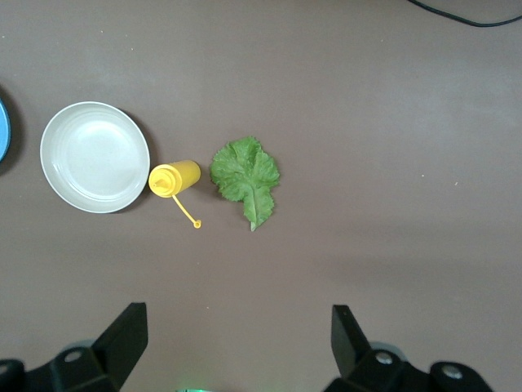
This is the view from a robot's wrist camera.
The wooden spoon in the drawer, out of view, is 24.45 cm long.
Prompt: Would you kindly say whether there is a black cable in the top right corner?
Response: Yes, there is.

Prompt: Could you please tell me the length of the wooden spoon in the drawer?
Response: 24.45 cm

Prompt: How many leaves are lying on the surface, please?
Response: There is one leaf on the surface.

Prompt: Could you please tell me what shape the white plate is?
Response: Round

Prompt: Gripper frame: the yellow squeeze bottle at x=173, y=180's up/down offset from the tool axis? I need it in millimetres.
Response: 50mm up.

